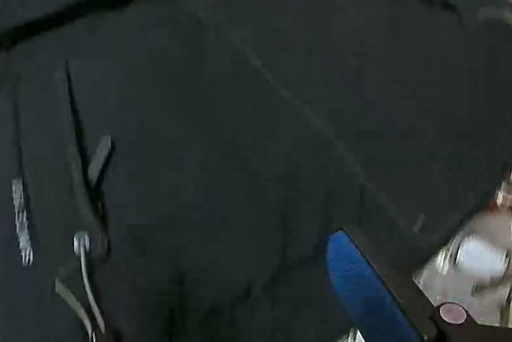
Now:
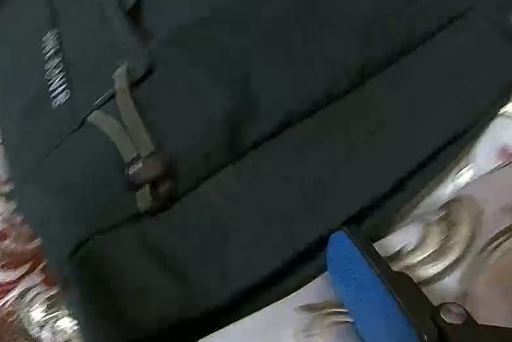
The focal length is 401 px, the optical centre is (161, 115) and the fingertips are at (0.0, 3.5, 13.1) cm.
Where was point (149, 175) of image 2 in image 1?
out of view
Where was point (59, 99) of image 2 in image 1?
[26, 257]
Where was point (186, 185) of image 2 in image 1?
out of view
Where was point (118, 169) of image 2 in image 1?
[79, 335]
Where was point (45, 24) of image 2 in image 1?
[12, 166]
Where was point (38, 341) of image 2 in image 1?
out of view
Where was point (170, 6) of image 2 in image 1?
[128, 187]
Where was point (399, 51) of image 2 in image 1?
[311, 253]
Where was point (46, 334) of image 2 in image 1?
out of view
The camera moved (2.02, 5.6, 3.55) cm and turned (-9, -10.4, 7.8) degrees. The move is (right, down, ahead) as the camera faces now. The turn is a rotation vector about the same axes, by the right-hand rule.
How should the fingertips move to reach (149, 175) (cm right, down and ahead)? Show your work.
Match in image 1: out of view, so can't triangulate
Depth by eye ≈ 13.5 cm
Right of the camera = (x - centre x) · depth / focal length = (149 - 161) · 13.5 / 401 = -0.4 cm
Down from the camera = (y - centre y) · depth / focal length = (175 - 115) · 13.5 / 401 = 2.0 cm
Offset = (right, down, depth) - fingertips = (-0.4, 2.0, 13.5) - (0.0, 3.5, 13.1) = (-0.4, -1.5, 0.4) cm
If I closed now, would that point be between the fingertips? maybe
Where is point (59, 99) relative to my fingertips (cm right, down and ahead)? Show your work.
Match in image 1: (26, 257)
Lens distortion: too large to triangulate
Depth by eye ≈ 17.4 cm
Right of the camera ≈ -4.6 cm
Down from the camera ≈ -0.7 cm
Offset = (right, down, depth) - fingertips = (-4.6, -0.7, 17.4) - (0.0, 3.5, 13.1) = (-4.6, -4.2, 4.3) cm
If I closed now, would that point be between the fingertips? no
